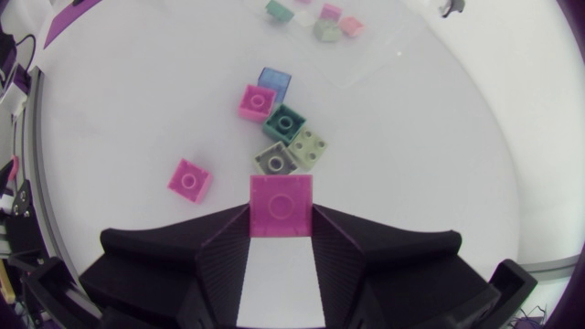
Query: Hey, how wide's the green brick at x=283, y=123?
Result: My estimate is 3.2 cm.
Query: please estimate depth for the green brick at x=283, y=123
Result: Looks like 21.0 cm.
